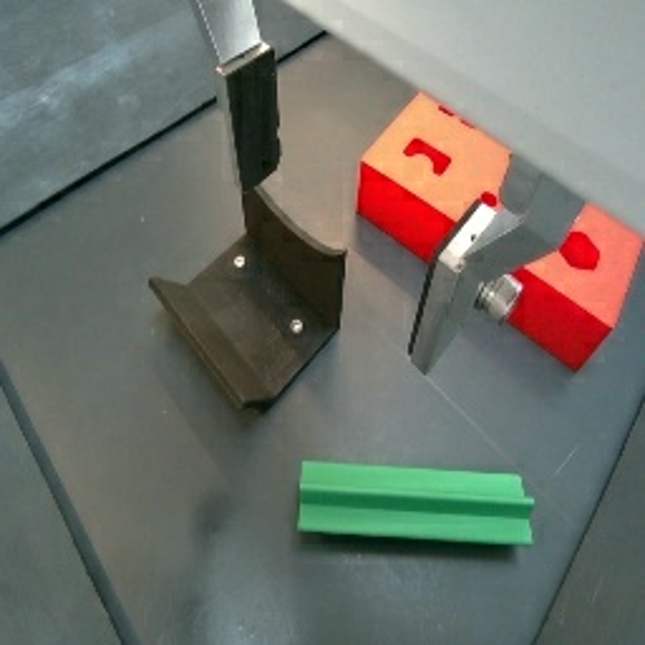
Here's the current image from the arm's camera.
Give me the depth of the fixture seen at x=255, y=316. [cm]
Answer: 34.0
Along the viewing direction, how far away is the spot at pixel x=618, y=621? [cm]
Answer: 22.1
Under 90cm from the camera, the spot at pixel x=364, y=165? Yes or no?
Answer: yes
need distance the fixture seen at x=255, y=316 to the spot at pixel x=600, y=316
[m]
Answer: 0.270
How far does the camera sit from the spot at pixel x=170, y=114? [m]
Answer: 0.457
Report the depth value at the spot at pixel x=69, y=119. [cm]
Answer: 40.9
